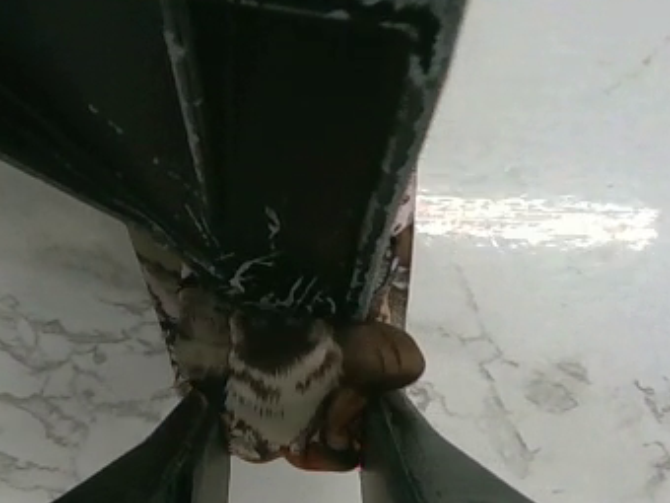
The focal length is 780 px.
What's the distance between pixel x=34, y=28 and pixel x=257, y=192 (mm)? 31
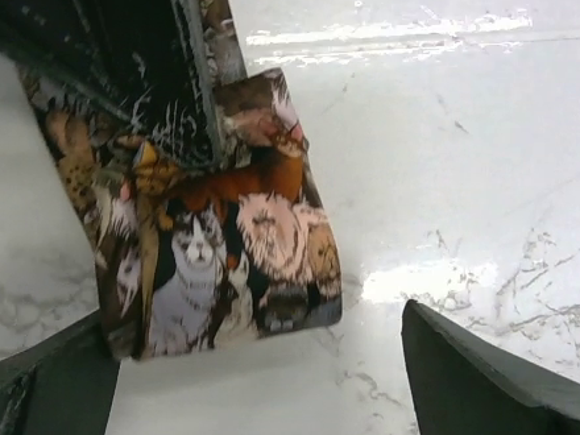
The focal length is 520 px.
What's the distance between pixel x=224, y=252 and pixel x=59, y=136 (mm)? 68
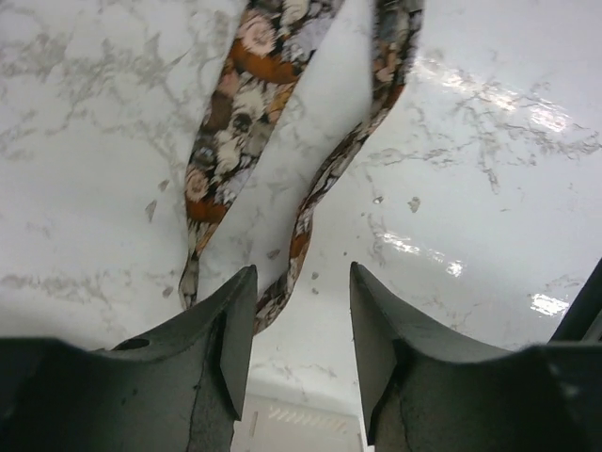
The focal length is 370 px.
What's the distance between pixel x=530, y=169 and pixel x=241, y=264 (mm)? 209
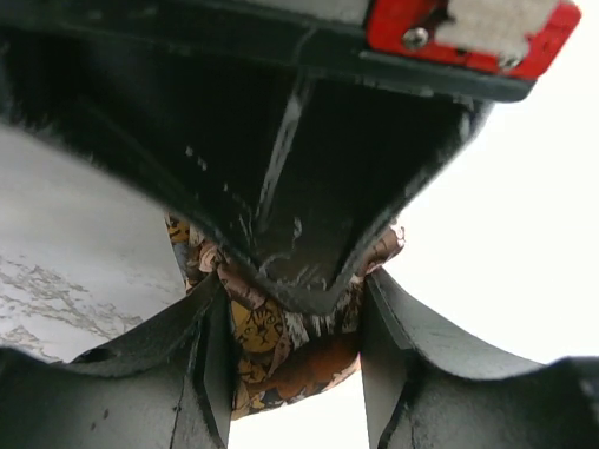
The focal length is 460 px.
What's the distance between pixel x=271, y=14 and pixel x=473, y=277 (mm)? 159
